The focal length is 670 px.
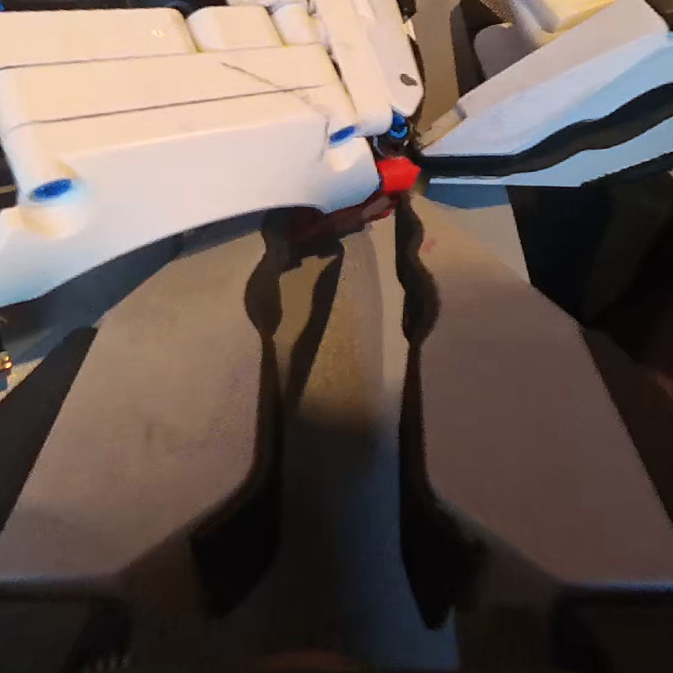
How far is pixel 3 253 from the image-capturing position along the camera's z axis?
8.6cm

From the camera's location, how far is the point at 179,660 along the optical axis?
6.1cm

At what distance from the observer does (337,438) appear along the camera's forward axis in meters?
0.154

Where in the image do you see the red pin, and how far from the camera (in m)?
[396,174], 0.135 m

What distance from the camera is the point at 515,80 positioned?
0.156 metres
